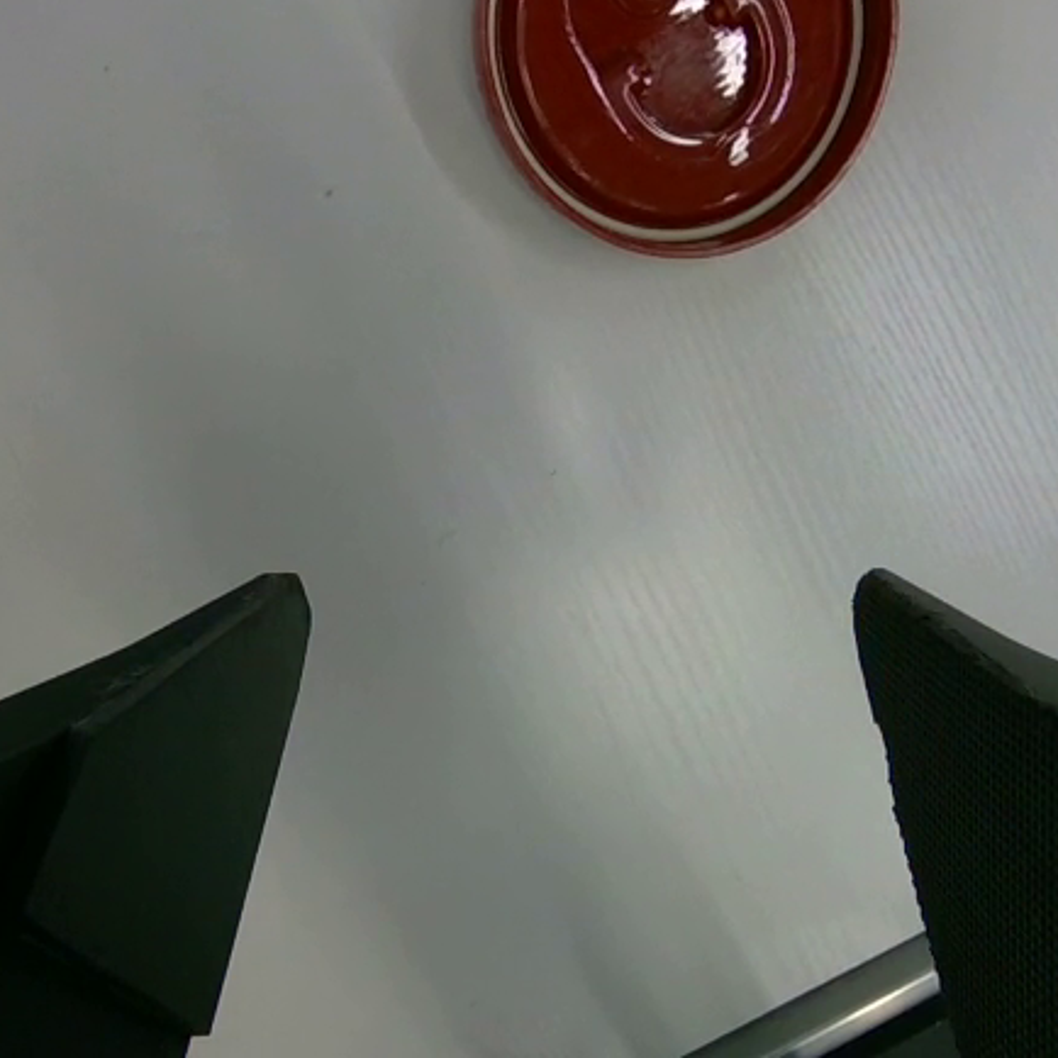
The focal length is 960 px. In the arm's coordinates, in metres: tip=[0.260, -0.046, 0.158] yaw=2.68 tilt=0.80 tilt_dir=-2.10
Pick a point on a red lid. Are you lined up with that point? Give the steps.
Red lid: at (686, 47)
Going straight down, the gripper lands at: (547, 505)
Error right in the picture ≈ 0.038 m
Error up in the picture ≈ 0.128 m
Picture right, in the arm's axes = (cos(yaw), sin(yaw)) = (cos(2.68), sin(2.68)) = (-0.895, 0.445)
Picture up, in the arm's axes = (-sin(yaw), cos(yaw)) = (-0.445, -0.895)
Move = error right × picture right + error up × picture up = 0.038 × (-0.895, 0.445) + 0.128 × (-0.445, -0.895) = (-0.091, -0.098) m
Goal = tip + move = (0.260, -0.046) + (-0.091, -0.098) = (0.169, -0.144) m
Length of the move = √((-0.091)² + (-0.098)²) = 0.134 m
Lined up (within 0.02 m)? 0.134 ≥ 0.02, so no
